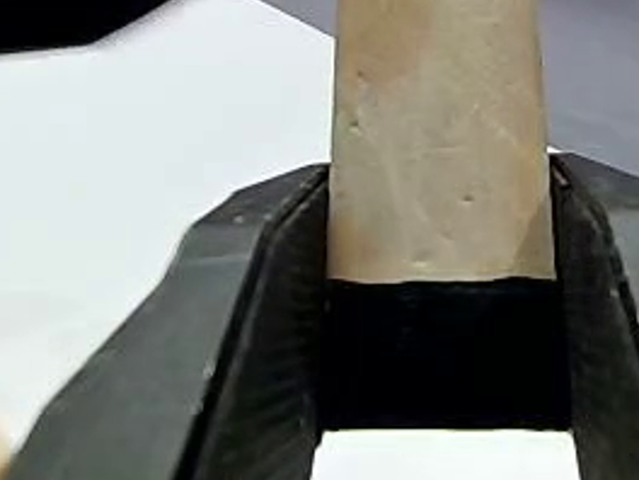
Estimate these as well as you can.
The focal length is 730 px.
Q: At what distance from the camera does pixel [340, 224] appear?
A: Around 3.7 in.
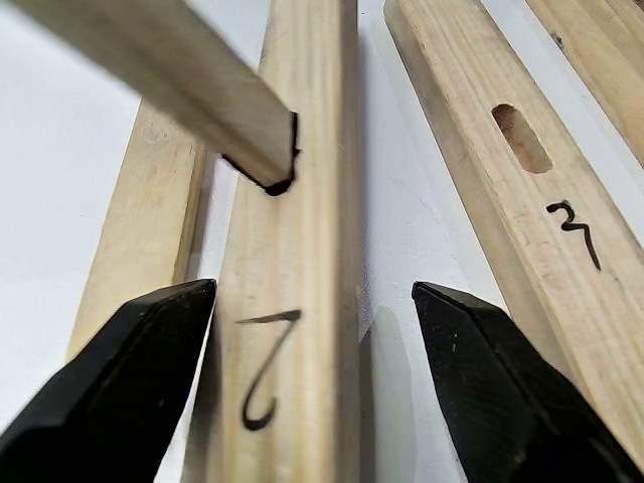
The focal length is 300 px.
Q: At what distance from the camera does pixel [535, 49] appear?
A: Around 6.6 in.
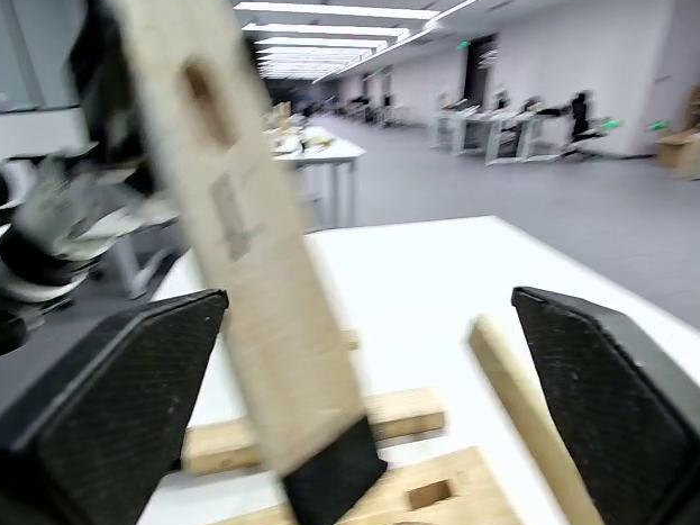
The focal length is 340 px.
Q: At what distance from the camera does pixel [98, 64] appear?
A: Around 6.3 in.
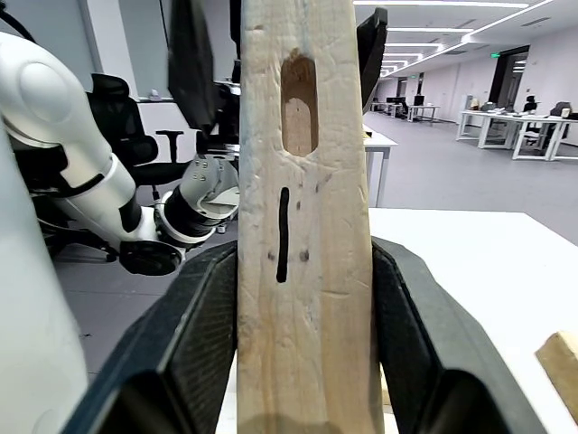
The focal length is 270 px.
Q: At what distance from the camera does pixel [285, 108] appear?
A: Around 3.6 in.
